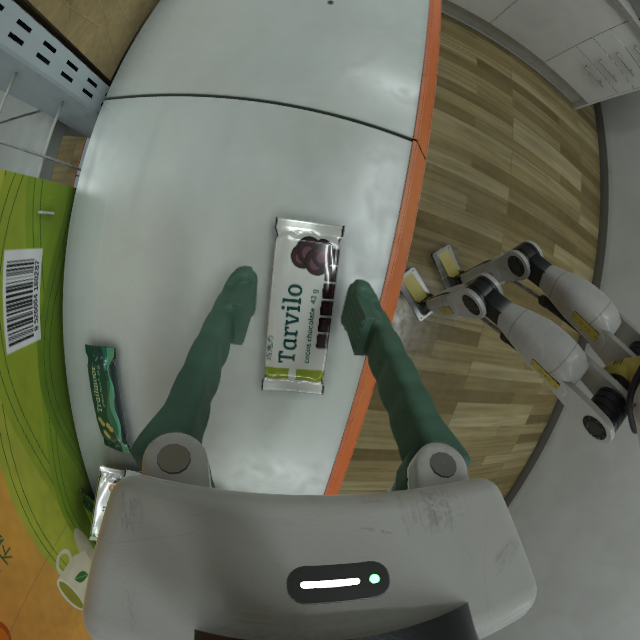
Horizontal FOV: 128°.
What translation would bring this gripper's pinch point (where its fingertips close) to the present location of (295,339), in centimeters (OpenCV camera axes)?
(-0.6, 2.8, 3.0)

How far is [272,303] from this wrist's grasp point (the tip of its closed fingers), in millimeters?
32

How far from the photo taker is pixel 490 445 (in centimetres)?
149.6

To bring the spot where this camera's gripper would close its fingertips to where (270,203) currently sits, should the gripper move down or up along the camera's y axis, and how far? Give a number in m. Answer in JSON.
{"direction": "up", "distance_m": 0.070}

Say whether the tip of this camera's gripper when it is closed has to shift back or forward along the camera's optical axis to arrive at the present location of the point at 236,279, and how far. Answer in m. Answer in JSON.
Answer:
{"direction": "back", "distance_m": 0.023}

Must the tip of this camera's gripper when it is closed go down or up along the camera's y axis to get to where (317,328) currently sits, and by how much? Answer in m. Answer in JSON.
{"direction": "down", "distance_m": 0.020}

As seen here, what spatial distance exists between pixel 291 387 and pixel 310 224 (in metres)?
0.124

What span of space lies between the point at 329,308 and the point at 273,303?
0.040 metres

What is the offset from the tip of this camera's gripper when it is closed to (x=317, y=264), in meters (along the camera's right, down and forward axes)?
(0.010, -0.025, 0.021)

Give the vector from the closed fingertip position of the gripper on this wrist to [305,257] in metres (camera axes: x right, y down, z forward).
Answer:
(0.002, -0.030, 0.019)

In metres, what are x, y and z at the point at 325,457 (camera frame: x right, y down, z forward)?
(0.005, 0.127, 0.244)

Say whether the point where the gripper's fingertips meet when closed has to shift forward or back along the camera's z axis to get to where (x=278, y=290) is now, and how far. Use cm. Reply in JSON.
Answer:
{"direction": "forward", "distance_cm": 2.1}

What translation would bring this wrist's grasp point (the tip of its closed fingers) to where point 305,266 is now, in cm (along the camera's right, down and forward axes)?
(0.2, -2.3, 2.0)

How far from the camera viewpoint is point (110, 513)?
0.037 m

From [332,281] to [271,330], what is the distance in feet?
0.183

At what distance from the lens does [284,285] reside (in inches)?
7.75

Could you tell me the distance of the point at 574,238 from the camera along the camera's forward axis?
1263mm

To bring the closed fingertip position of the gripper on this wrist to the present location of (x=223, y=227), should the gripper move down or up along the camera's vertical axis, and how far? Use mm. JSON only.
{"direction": "up", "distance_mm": 53}

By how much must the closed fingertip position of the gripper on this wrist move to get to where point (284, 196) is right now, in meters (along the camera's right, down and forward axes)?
(-0.014, -0.075, 0.015)

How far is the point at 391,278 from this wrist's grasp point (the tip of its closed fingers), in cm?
7.9
